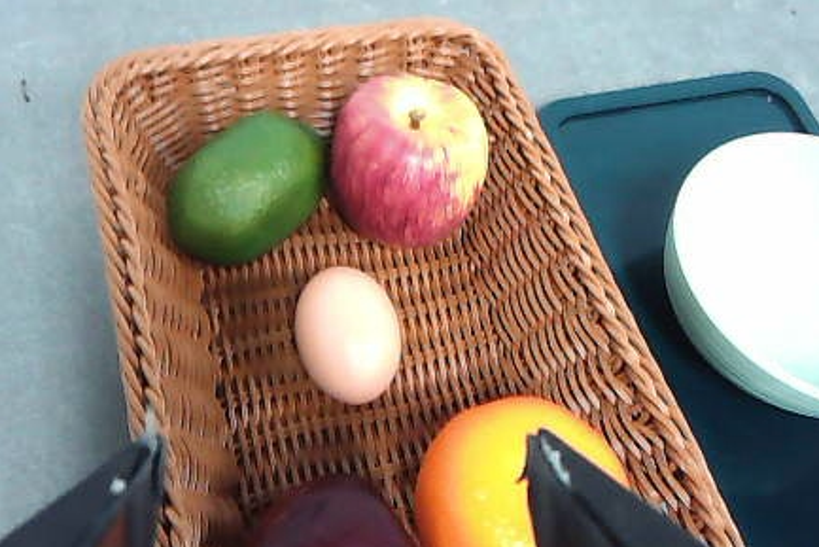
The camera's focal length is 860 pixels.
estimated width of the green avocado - 53 mm
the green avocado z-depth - 361 mm
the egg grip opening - 43 mm
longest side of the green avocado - 78 mm
